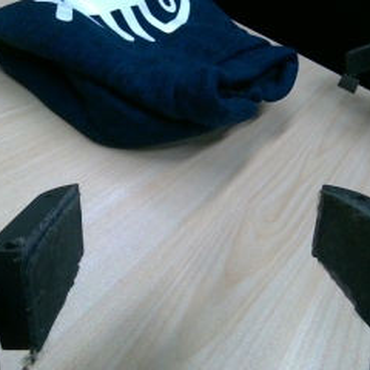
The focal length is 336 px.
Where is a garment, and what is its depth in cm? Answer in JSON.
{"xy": [151, 70], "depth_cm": 19.2}
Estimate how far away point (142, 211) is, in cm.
17.6
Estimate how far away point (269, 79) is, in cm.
26.3
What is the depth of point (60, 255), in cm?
7.9
